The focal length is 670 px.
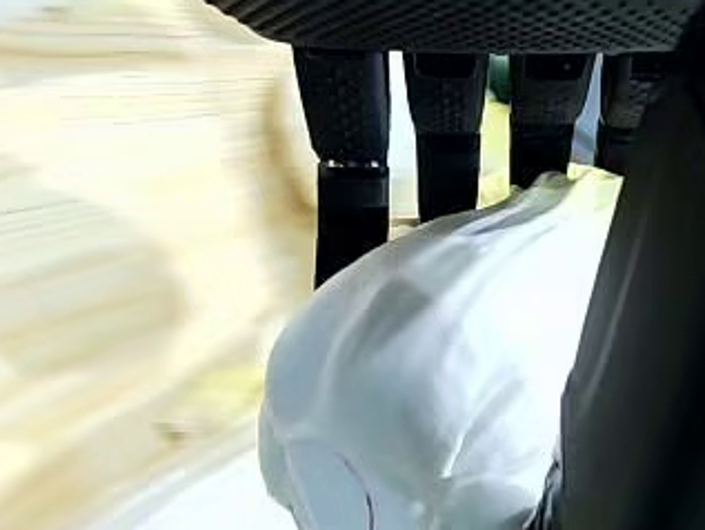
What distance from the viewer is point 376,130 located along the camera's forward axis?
0.128m

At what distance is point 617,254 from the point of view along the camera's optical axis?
57 millimetres

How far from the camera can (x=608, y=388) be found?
2.31 inches

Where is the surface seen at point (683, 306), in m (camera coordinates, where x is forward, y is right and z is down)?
(0.047, 0.025, 0.003)

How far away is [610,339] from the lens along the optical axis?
58 millimetres

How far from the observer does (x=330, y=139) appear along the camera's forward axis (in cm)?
12.9

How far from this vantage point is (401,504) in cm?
8.7

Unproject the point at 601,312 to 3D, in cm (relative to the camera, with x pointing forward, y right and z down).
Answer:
(6.1, 2.3, 0.5)

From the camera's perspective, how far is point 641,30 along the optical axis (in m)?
0.073

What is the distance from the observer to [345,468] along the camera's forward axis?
0.298 ft

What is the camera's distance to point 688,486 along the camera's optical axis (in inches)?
1.99
